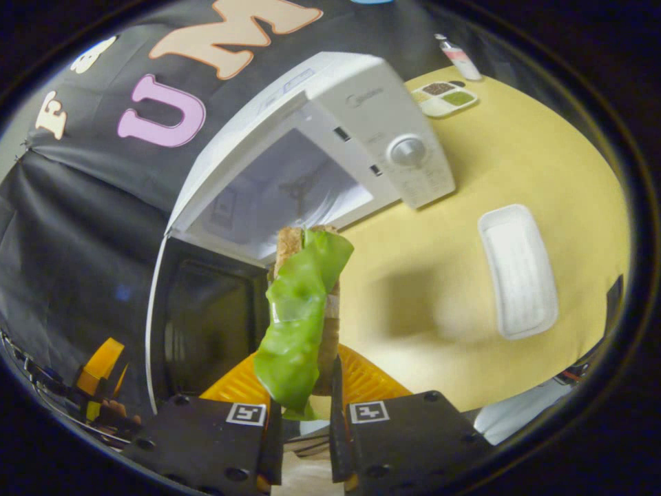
Seen from the camera, the sandwich at pixel (292, 242) lies at a depth of 133 millimeters.
For the point at (257, 395) versus the point at (375, 263), closer to the camera is the point at (257, 395).
Between the point at (217, 208) and the point at (473, 269), the one closer to the camera is the point at (473, 269).
Ranking the point at (438, 297) and the point at (147, 277) by depth, the farther comes out as the point at (147, 277).
The range from the camera to the point at (195, 307) is 301 millimeters.
The point at (217, 208) and the sandwich at pixel (292, 242) are 362 millimeters apart.
